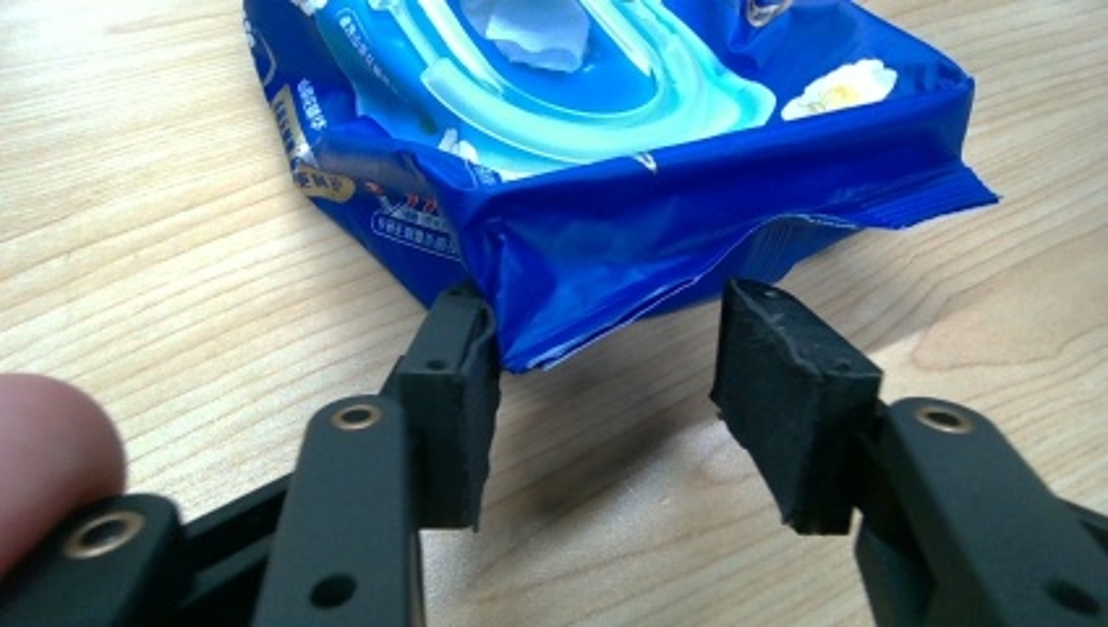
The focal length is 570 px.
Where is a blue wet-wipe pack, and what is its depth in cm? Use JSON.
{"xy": [620, 176], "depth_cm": 8.8}
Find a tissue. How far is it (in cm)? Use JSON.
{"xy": [537, 30], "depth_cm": 12.9}
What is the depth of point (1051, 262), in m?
0.144
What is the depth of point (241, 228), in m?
0.149
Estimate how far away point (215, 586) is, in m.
0.058
